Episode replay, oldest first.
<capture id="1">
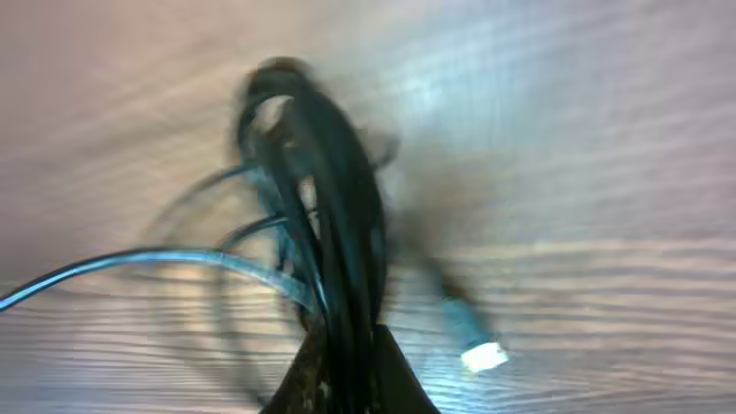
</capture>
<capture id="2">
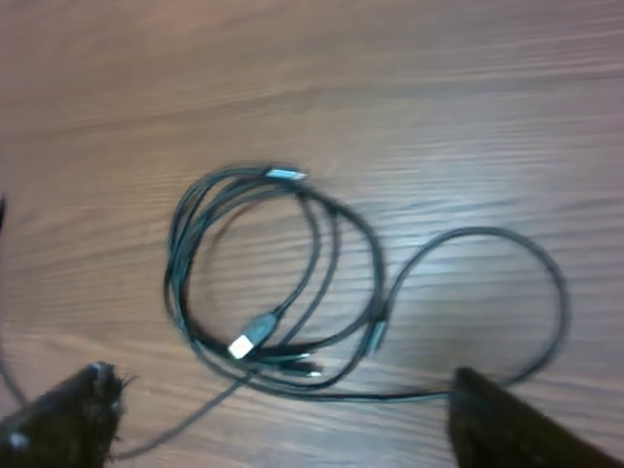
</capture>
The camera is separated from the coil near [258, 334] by 333 mm.
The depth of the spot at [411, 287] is 315 mm.
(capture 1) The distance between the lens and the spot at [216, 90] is 200 mm.
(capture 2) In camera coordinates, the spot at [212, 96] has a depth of 383 mm.
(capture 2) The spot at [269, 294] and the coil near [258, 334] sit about 33 mm from each other.
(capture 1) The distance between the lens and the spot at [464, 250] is 183 mm.
